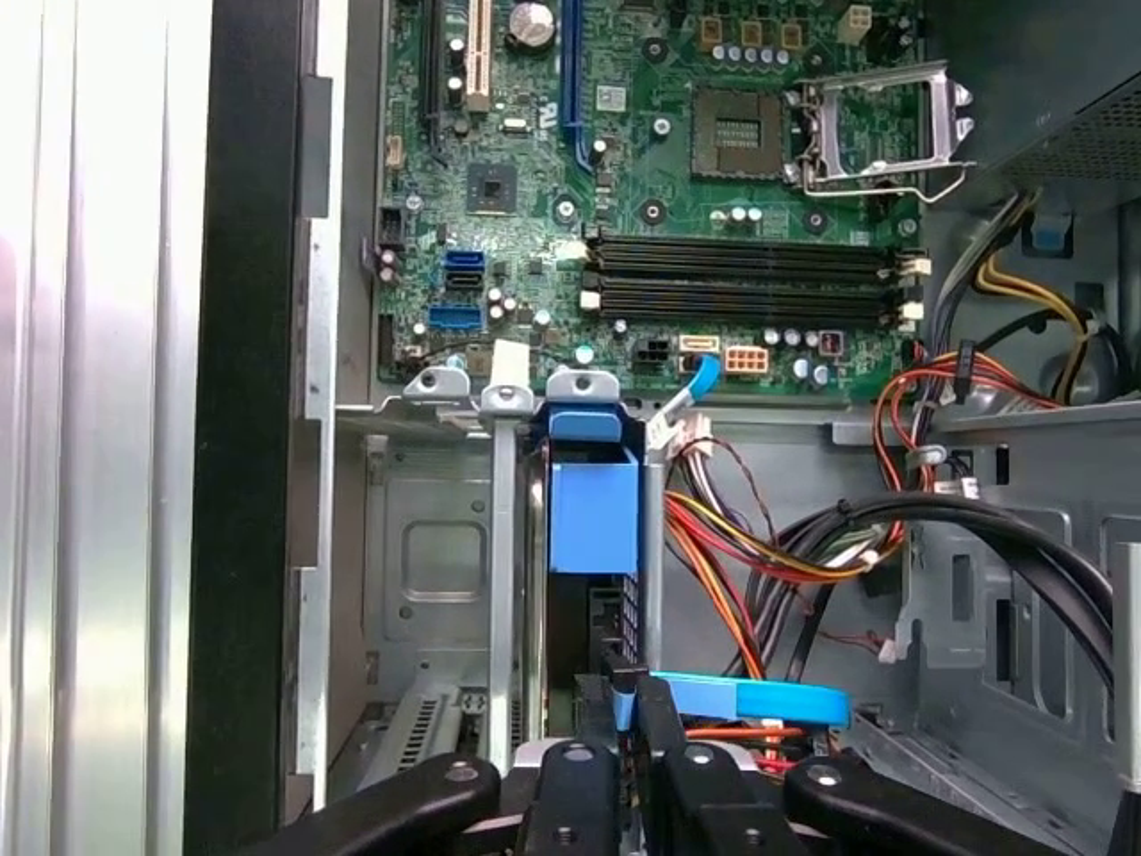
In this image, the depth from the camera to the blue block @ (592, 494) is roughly 16.8 centimeters.
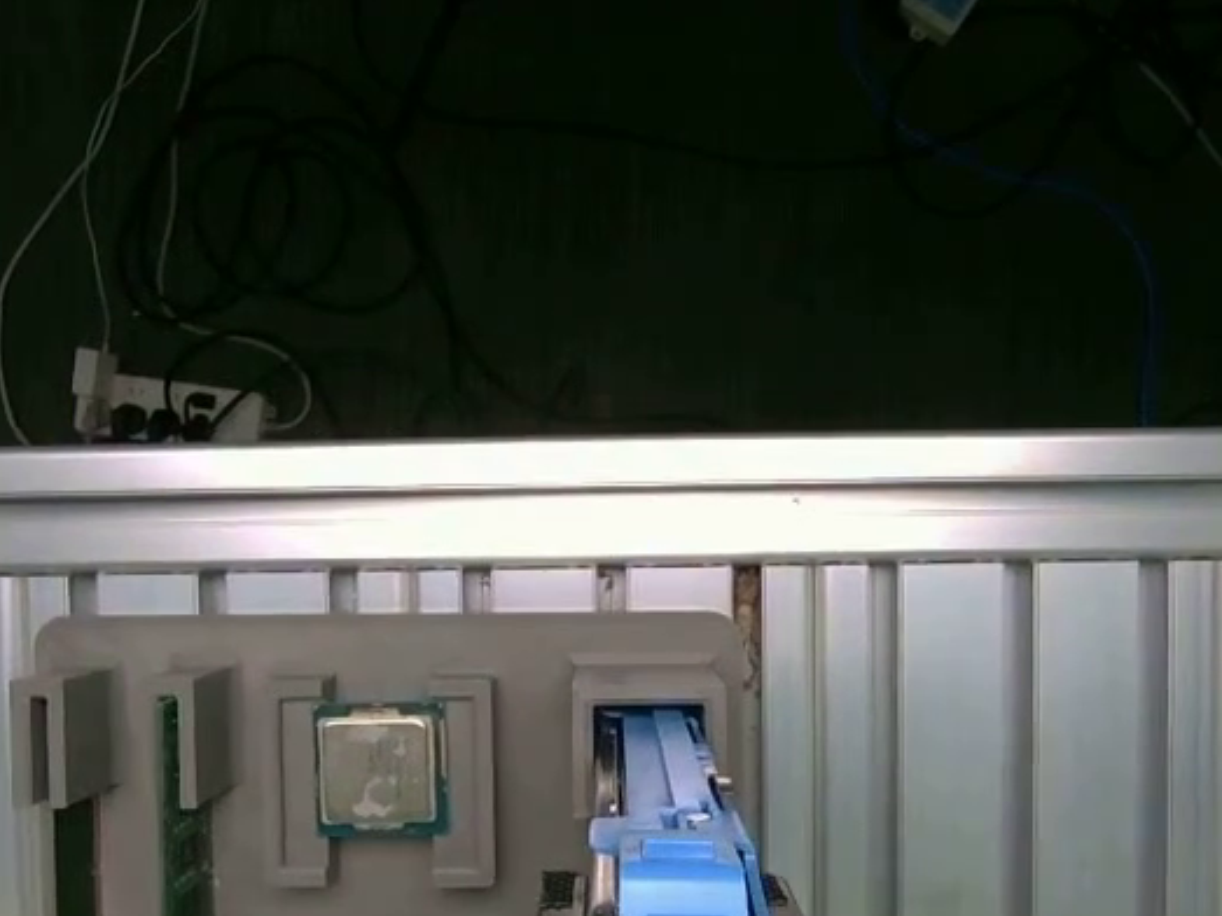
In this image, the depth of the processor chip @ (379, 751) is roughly 25.4 centimeters.
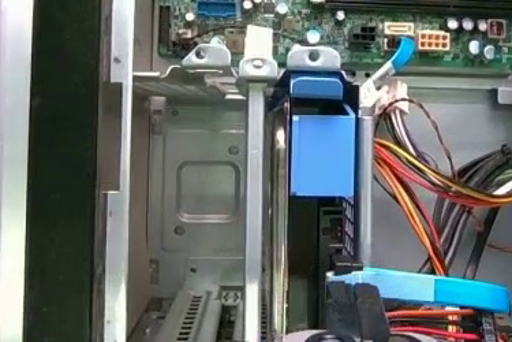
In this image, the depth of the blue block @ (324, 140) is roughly 17.6 centimeters.
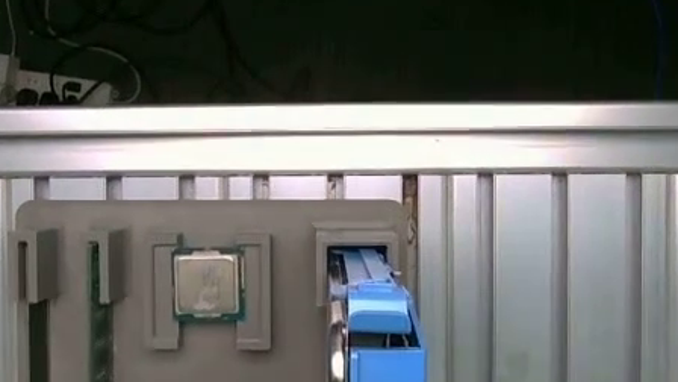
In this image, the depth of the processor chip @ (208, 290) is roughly 30.0 centimeters.
